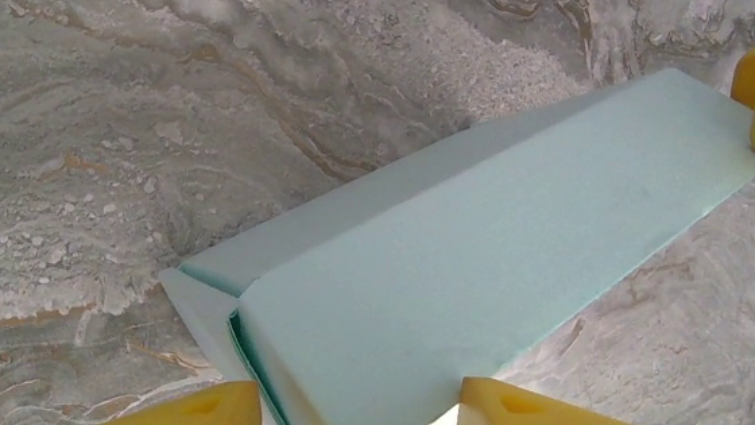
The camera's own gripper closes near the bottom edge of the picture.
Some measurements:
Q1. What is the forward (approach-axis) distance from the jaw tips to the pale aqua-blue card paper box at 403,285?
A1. 0.024 metres.

